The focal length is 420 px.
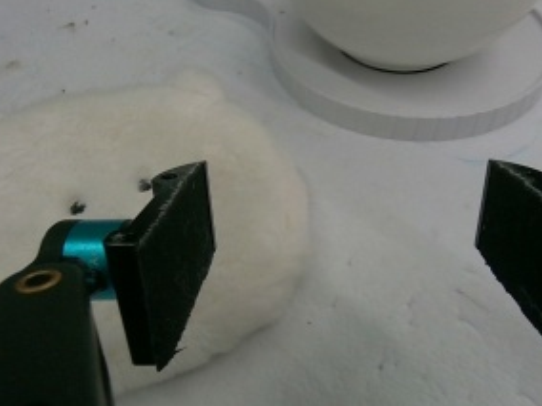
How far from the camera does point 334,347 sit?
0.144 m

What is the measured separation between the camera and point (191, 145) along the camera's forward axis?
174mm

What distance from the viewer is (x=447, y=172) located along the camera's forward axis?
0.188 m

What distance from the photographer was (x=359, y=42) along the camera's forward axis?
194 millimetres

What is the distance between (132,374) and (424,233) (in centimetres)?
12.1

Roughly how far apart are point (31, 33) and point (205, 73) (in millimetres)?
138

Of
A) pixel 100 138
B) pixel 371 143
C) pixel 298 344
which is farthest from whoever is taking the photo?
pixel 371 143

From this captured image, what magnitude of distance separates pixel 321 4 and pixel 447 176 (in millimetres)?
97

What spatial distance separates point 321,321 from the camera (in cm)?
15.1

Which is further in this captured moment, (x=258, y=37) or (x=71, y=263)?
(x=258, y=37)

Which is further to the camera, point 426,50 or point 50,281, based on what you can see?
point 426,50

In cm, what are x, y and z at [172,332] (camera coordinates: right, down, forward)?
(-1.9, 2.6, 8.4)

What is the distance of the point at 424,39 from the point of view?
179 millimetres

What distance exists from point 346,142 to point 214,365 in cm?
12.2

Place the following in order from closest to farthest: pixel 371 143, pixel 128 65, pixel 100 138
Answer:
pixel 100 138 → pixel 371 143 → pixel 128 65

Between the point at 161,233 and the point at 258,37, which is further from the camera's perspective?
the point at 258,37

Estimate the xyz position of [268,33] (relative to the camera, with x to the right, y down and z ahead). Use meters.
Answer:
(-0.001, -0.112, 0.277)

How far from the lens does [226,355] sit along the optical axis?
0.481 ft

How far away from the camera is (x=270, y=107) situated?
0.229 m

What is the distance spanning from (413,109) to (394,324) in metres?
0.108

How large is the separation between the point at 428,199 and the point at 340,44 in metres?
0.089

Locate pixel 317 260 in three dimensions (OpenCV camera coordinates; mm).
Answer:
(19, 23, 167)

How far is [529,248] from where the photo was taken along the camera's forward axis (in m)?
0.083
